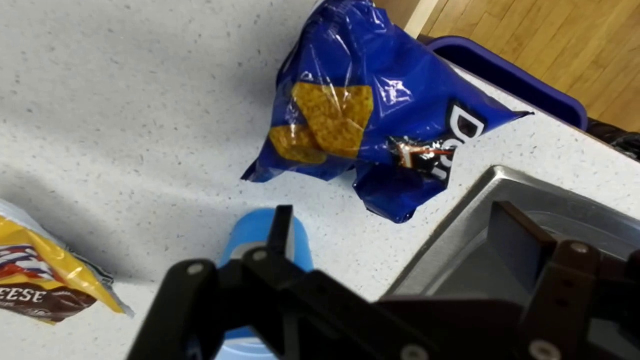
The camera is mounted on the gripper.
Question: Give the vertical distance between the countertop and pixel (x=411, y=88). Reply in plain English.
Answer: Pixel (x=411, y=88) is 1.8 inches above the countertop.

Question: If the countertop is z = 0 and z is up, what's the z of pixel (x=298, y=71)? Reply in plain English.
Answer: Measured up from the countertop, pixel (x=298, y=71) is at 1.9 inches.

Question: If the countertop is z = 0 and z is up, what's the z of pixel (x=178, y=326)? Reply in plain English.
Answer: Measured up from the countertop, pixel (x=178, y=326) is at 6.4 inches.

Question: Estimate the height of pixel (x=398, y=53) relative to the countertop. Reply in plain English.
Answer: Measured up from the countertop, pixel (x=398, y=53) is at 1.1 inches.

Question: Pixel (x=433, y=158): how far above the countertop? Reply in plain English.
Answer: Pixel (x=433, y=158) is 2.8 inches above the countertop.

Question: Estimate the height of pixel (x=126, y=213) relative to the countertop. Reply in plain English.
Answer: Measured up from the countertop, pixel (x=126, y=213) is at 0.0 inches.

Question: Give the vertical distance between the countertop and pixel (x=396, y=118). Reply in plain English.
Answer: Relative to the countertop, the height of pixel (x=396, y=118) is 2.3 inches.

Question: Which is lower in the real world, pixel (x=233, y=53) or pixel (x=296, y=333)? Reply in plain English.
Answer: Of pixel (x=233, y=53) and pixel (x=296, y=333), pixel (x=233, y=53) is lower.

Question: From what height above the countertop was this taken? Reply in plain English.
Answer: The lens's height over the countertop is 8.6 inches.

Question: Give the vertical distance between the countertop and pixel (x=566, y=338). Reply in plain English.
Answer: Relative to the countertop, the height of pixel (x=566, y=338) is 7.1 inches.

